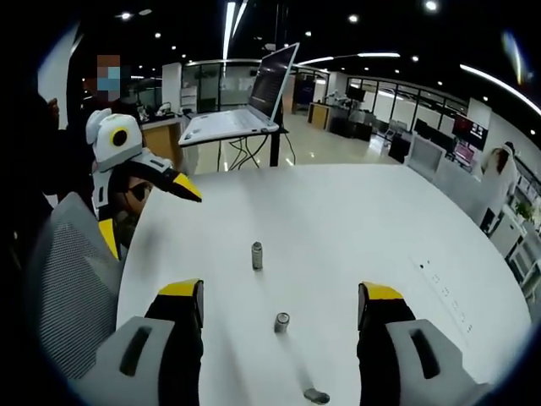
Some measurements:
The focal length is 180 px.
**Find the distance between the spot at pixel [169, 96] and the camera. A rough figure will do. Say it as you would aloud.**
fifteen feet

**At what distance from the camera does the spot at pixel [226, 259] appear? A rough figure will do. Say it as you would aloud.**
one foot

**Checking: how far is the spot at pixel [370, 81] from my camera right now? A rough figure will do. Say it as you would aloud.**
fifteen feet

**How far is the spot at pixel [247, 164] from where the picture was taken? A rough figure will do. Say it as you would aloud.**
eight feet

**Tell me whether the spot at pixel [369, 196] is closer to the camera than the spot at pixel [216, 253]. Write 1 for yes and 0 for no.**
0

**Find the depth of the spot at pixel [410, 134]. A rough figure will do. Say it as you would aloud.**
eleven feet

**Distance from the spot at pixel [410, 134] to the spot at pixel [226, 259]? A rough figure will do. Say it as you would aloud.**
seventeen feet

